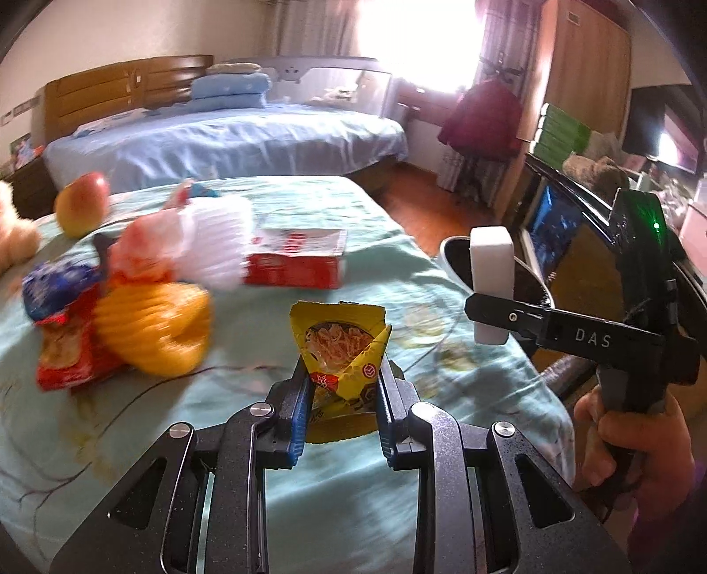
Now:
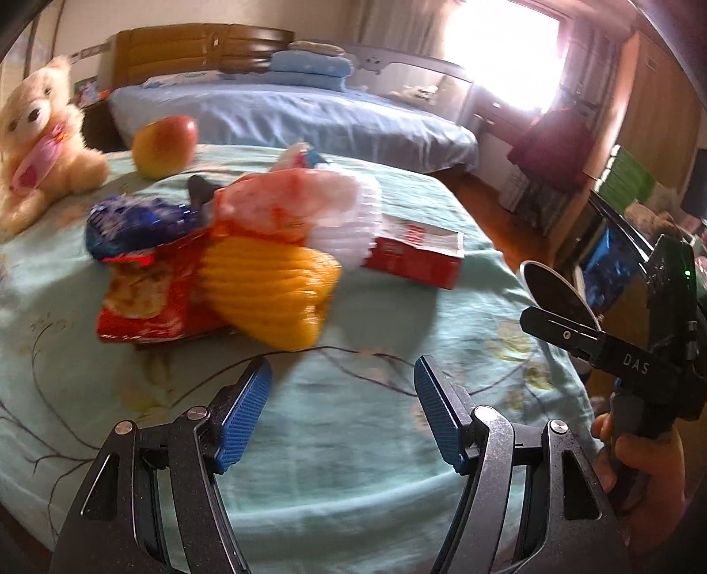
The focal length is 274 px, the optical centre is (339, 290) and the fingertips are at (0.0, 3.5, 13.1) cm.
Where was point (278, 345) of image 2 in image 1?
[159, 373]
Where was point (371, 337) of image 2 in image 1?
[253, 352]
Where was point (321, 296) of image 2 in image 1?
[178, 324]
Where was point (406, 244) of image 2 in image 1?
[280, 255]
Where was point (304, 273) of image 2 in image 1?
[160, 308]
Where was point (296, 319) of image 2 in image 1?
[156, 349]
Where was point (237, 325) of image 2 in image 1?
[129, 362]
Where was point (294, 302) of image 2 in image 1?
[152, 335]
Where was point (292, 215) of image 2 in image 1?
[143, 258]
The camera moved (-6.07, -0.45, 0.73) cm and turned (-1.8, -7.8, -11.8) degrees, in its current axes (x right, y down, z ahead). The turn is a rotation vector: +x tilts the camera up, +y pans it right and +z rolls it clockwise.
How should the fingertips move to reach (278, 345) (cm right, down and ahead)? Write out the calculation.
Same point in image 1: (159, 373)
Lens distortion: too large to triangulate
Depth ≈ 13.3 cm
Right of the camera ≈ -3.1 cm
Down from the camera ≈ 2.8 cm
From the fingertips = (right, down, depth) - fingertips = (-3.1, 2.8, 13.3) - (0.0, 3.5, 13.1) = (-3.1, -0.7, 0.2) cm
Would the fingertips close on that exact spot? maybe
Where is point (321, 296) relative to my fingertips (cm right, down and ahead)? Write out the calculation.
Same point in image 1: (178, 324)
Lens distortion: too large to triangulate
Depth ≈ 13.0 cm
Right of the camera = (x - centre x) * depth / focal length = (321 - 339) * 13.0 / 274 = -0.9 cm
Down from the camera = (y - centre y) * depth / focal length = (296 - 290) * 13.0 / 274 = 0.3 cm
From the fingertips = (right, down, depth) - fingertips = (-0.9, 0.3, 13.0) - (0.0, 3.5, 13.1) = (-0.9, -3.2, -0.1) cm
Would the fingertips close on that exact spot? no
